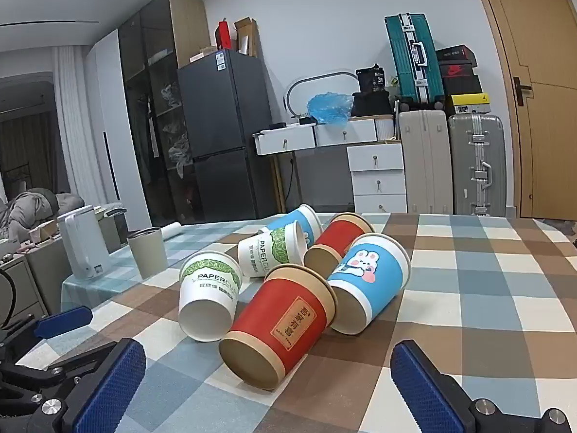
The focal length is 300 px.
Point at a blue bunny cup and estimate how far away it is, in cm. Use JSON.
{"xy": [374, 269], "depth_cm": 25.9}
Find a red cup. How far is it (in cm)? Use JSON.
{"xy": [285, 318], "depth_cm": 21.6}
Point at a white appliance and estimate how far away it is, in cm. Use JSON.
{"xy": [79, 230], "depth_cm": 80.8}
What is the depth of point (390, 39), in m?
2.37
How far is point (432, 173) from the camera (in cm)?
268.4
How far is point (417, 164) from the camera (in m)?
2.73
